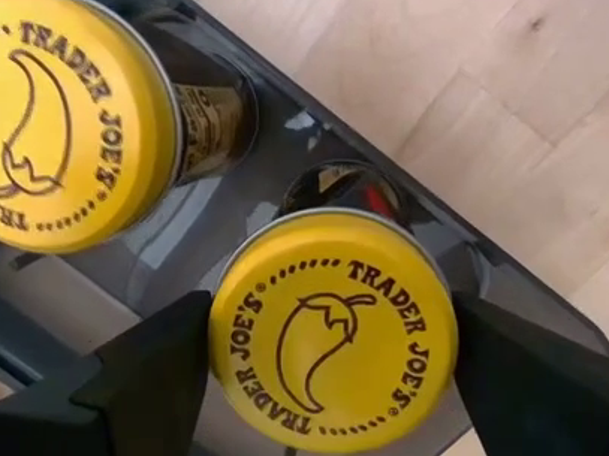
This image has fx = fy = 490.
Input: Looking at this photo, is pixel <376, 97> or pixel <66, 115> farther from where the picture was taken?
Output: Pixel <376, 97>.
Input: Looking at this photo, is pixel <461, 238> or pixel <226, 337> farther from where the picture was taken?
Output: Pixel <461, 238>.
Input: Looking at this photo, is pixel <250, 304> or pixel <222, 220> farther from where the picture was taken?
Output: Pixel <222, 220>.
Input: Can you estimate how far pixel <364, 422> is from pixel <461, 238> in cm?
Output: 12.0 cm.
Input: Tell me the distance from the viewpoint to pixel <364, 422>. Give it in cm.
Output: 9.3 cm.
